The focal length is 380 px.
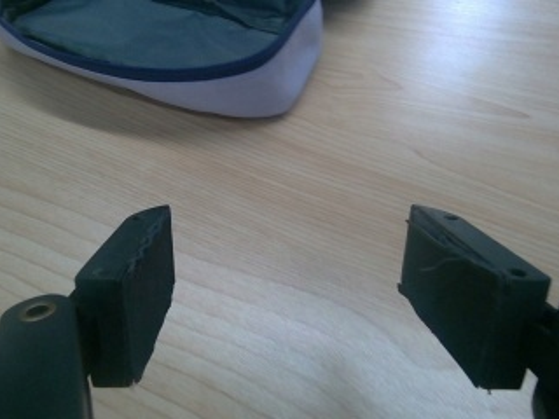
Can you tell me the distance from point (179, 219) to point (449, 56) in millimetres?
207

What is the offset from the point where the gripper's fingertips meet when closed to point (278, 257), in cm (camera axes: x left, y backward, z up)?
(0.2, -5.9, -1.5)

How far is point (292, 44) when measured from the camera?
0.659 ft

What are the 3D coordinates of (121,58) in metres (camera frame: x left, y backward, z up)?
(0.100, -0.234, 0.096)

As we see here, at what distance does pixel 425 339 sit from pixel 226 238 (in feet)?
0.308

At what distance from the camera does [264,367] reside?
0.146 metres

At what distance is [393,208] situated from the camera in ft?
0.617

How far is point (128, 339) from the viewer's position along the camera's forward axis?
67 millimetres

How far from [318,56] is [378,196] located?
0.116 meters

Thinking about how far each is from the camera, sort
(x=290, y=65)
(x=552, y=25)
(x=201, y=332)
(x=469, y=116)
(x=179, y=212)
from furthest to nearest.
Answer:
(x=552, y=25)
(x=469, y=116)
(x=290, y=65)
(x=179, y=212)
(x=201, y=332)

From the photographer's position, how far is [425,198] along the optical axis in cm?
19.2

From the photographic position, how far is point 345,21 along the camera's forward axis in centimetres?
27.9

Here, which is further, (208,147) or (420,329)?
(208,147)

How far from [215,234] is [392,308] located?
84mm

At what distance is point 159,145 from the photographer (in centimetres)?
20.8

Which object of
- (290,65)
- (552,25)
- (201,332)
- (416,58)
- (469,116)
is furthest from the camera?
(552,25)

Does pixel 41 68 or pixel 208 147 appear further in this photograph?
pixel 41 68

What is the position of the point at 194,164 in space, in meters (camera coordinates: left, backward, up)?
(0.046, -0.201, 0.024)

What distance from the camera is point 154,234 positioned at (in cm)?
8.4

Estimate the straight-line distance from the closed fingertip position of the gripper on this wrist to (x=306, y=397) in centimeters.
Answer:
6.9

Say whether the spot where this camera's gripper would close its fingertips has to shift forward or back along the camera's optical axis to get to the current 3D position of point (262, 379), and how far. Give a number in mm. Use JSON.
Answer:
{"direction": "forward", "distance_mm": 31}

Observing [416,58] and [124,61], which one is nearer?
[124,61]

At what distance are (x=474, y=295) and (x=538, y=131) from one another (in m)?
0.188

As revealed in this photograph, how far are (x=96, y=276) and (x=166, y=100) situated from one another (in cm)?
16.0

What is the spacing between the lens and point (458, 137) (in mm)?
216

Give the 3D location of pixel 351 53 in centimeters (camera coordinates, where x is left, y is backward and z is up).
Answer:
(-4.8, -25.8, 10.5)

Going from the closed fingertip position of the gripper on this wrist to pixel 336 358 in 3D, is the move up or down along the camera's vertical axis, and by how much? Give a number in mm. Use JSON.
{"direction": "down", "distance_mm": 52}
